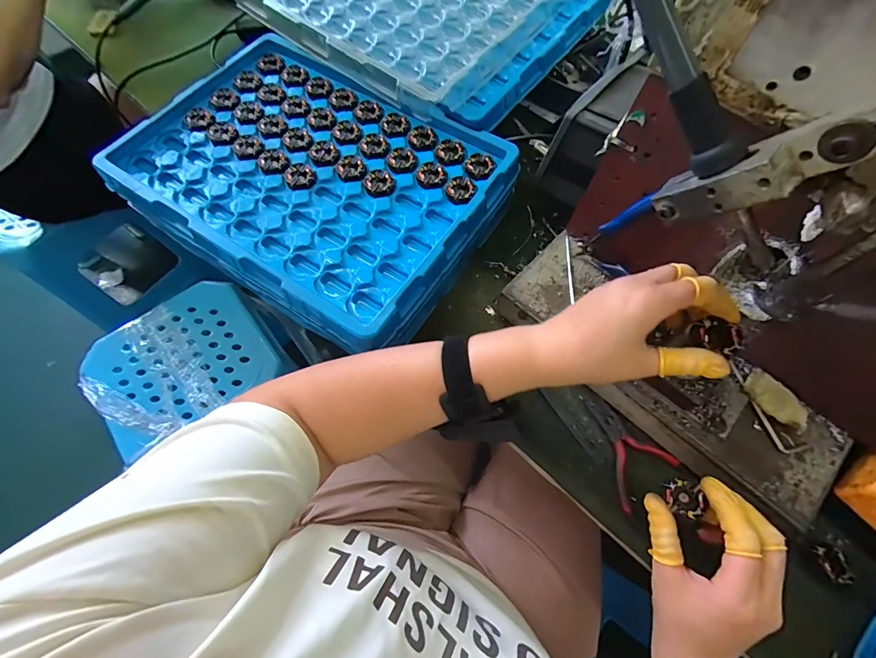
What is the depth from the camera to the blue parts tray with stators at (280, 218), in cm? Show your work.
Edge pixels: (173, 98), (454, 283)
True span parallel to the image plane ≈ 37.3 cm
Span in the image = √((454 − 173)² + (283 − 98)²) = 336 px
Focal length ≈ 400 px
Distance = focal length × true span ÷ span in the image = 400 × 37.3 ÷ 336 = 44.4 cm
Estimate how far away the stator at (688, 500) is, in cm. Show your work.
Edge pixels: (663, 499), (706, 499)
True span parallel to the image plane ≈ 3.3 cm
Span in the image = 706 − 663 = 43 px
Distance = focal length × true span ÷ span in the image = 400 × 3.3 ÷ 43 = 30.7 cm
